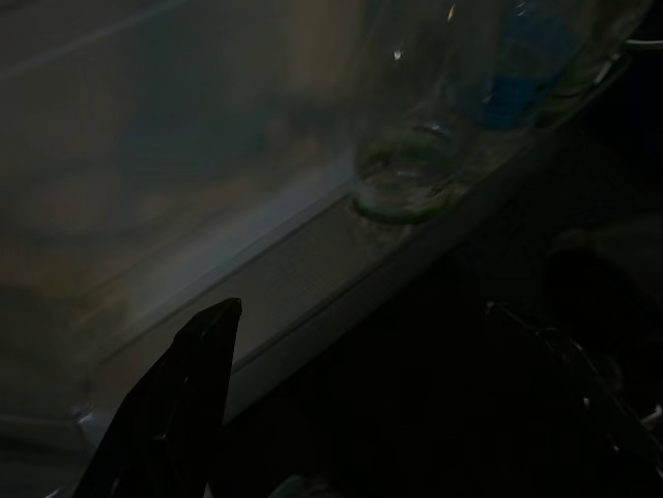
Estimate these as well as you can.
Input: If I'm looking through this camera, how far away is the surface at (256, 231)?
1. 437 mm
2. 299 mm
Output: 2
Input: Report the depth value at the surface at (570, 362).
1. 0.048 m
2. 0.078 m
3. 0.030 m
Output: 2
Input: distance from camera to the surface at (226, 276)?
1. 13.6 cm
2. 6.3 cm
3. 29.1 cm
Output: 3
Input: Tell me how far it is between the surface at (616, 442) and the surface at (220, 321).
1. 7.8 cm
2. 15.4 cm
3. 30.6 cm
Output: 1
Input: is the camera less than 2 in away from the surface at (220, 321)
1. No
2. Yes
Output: 1
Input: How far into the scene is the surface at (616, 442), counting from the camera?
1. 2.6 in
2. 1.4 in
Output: 1
